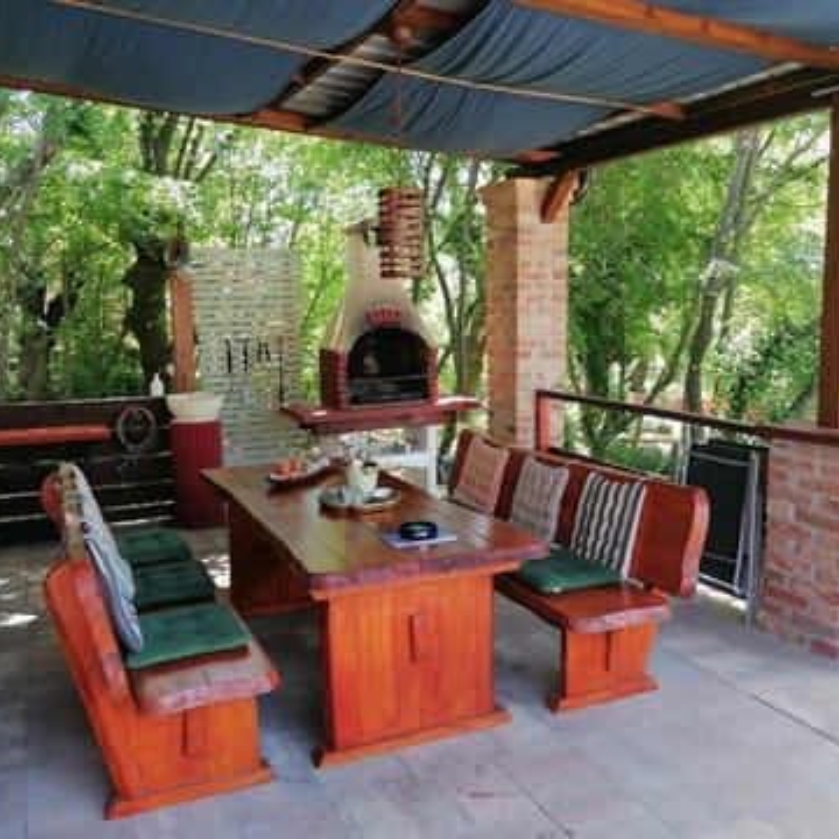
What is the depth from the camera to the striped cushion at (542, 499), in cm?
373.2
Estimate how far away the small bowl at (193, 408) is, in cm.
573.8
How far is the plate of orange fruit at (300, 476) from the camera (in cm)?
396.9
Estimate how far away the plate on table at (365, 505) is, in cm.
343.0
